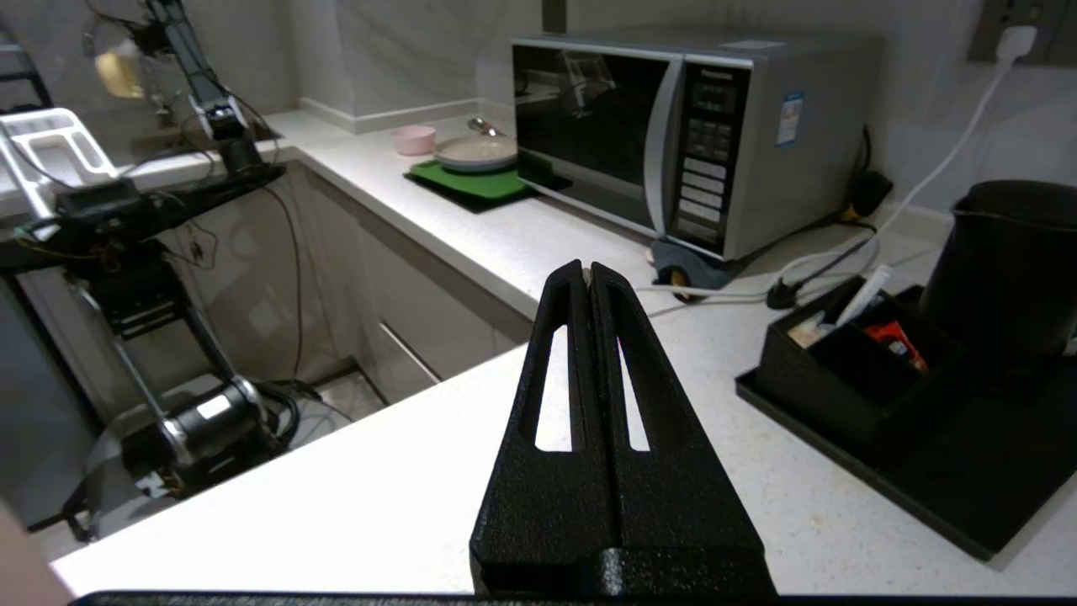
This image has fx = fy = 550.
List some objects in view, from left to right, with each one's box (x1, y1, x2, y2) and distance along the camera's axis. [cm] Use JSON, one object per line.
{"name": "pink bowl", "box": [392, 125, 436, 156], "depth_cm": 130.3}
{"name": "green cloth", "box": [410, 161, 528, 201], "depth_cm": 107.1}
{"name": "white plate", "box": [434, 136, 517, 173], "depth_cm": 120.1}
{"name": "silver microwave oven", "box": [512, 27, 882, 260], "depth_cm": 67.8}
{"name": "black tray", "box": [736, 359, 1077, 560], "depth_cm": 46.7}
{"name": "black organizer box", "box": [756, 276, 966, 464], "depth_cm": 52.0}
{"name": "black power plug", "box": [766, 279, 803, 311], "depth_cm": 68.7}
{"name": "black electric kettle", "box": [920, 181, 1077, 369], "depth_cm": 50.9}
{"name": "white power plug", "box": [996, 25, 1037, 63], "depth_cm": 68.2}

